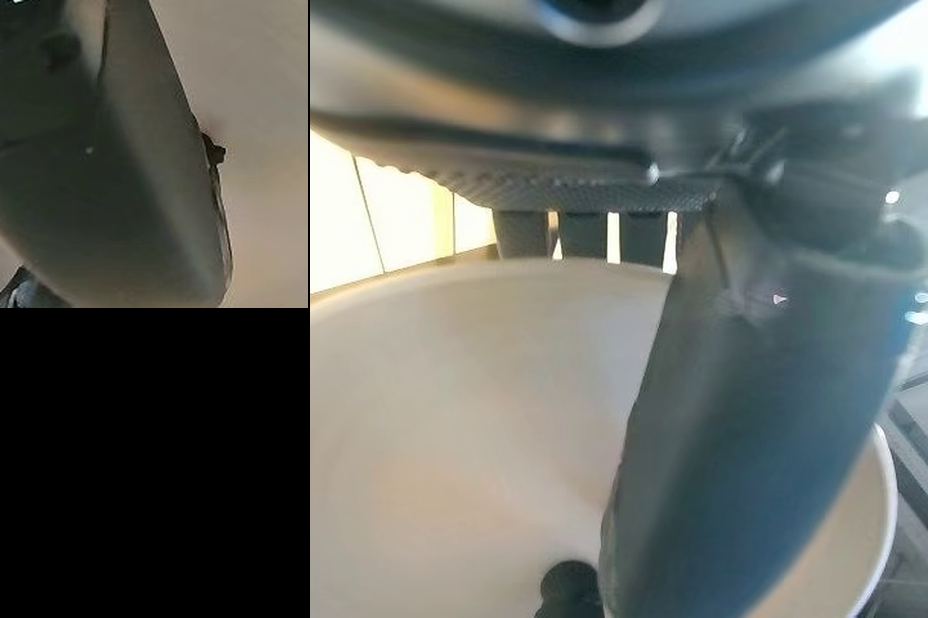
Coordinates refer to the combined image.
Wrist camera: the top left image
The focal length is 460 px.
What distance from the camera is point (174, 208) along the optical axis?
2.77 inches

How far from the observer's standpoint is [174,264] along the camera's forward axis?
76 mm

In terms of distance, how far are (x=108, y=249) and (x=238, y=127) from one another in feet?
0.23

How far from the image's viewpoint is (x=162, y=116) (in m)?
0.07

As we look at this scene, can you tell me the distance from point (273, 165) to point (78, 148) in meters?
0.09

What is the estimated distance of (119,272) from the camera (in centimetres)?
7.5

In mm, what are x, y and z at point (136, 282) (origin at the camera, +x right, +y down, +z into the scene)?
(-3, 21, 77)

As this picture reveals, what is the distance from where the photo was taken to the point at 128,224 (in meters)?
0.07

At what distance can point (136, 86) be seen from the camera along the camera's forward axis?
0.06m

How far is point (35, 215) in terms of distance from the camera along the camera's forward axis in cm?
6.7

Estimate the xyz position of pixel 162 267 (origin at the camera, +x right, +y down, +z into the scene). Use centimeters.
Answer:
(0.2, 1.8, 7.5)

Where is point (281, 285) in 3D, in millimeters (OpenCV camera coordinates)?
(46, 47, 164)

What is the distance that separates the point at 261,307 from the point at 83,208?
126mm

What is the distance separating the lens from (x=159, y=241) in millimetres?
72

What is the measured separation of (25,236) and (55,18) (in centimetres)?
3.4

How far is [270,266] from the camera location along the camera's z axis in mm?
162
